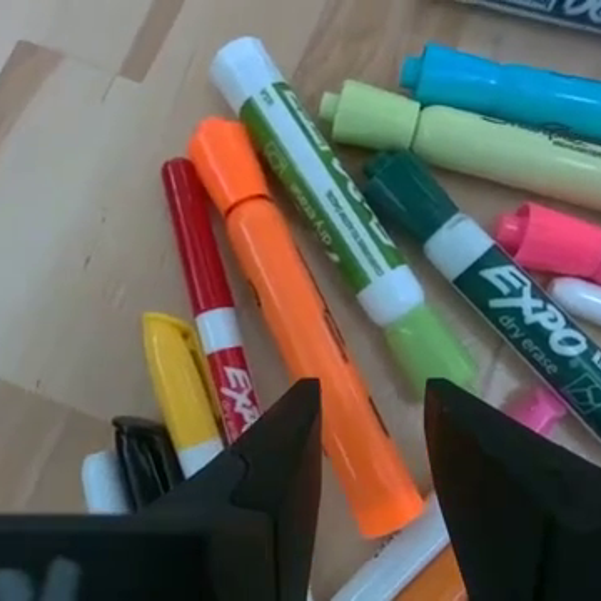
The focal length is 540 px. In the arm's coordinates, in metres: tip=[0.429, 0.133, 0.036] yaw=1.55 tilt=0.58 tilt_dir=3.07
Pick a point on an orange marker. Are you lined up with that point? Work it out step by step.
Orange marker: at (294, 318)
Spot straight below the gripper: (356, 402)
Gap right in the picture ≈ -0.016 m
Gap up in the picture ≈ 0.022 m
Picture right, in the arm's axes = (cos(yaw), sin(yaw)) = (cos(1.55), sin(1.55)) = (0.021, 1.000)
Picture up, in the arm's axes = (-sin(yaw), cos(yaw)) = (-1.000, 0.021)
Move = gap right · picture right + gap up · picture up = -0.016 · (0.021, 1.000) + 0.022 · (-1.000, 0.021) = (-0.022, -0.016) m
Goal = tip + move = (0.429, 0.133) + (-0.022, -0.016) = (0.407, 0.117) m
Distance to move = √((-0.022)² + (-0.016)²) = 0.027 m
Lined up (within 0.02 m)? 0.027 ≥ 0.02, so no
